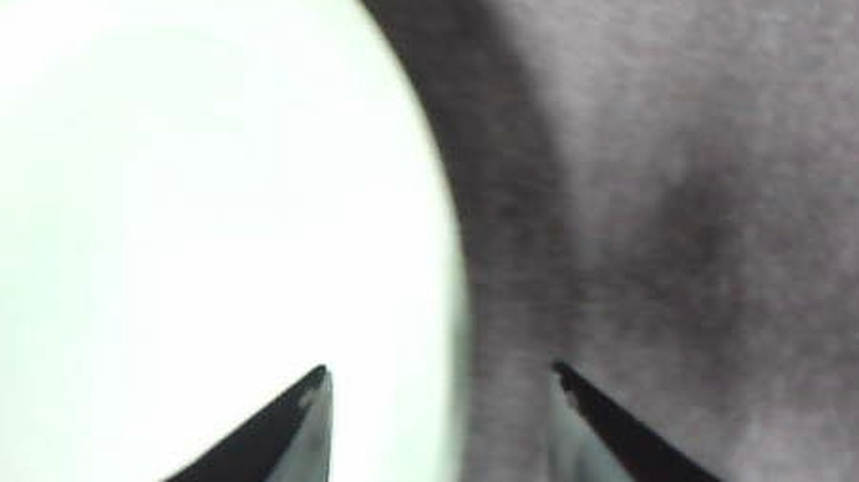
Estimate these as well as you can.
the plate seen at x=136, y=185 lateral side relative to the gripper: left
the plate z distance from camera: 200 millimetres
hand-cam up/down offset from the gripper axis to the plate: up: 8 millimetres
